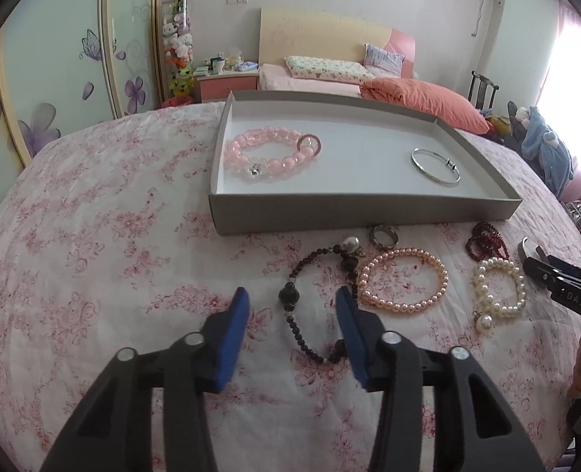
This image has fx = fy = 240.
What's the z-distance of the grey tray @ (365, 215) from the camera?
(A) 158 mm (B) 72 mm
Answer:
(A) 158 mm
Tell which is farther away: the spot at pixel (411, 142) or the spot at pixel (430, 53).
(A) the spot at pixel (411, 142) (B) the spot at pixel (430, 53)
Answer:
(B) the spot at pixel (430, 53)
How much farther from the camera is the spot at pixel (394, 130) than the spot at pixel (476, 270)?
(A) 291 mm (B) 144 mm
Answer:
(B) 144 mm
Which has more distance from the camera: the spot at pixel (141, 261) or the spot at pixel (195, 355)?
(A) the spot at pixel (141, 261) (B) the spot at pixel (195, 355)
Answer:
(A) the spot at pixel (141, 261)
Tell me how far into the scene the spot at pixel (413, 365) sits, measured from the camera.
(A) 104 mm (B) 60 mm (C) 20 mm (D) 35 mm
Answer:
(B) 60 mm
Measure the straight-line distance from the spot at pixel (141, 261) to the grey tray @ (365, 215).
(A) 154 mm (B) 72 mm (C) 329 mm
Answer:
(A) 154 mm
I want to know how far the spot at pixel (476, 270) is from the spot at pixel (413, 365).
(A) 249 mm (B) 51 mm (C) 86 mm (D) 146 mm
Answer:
(D) 146 mm
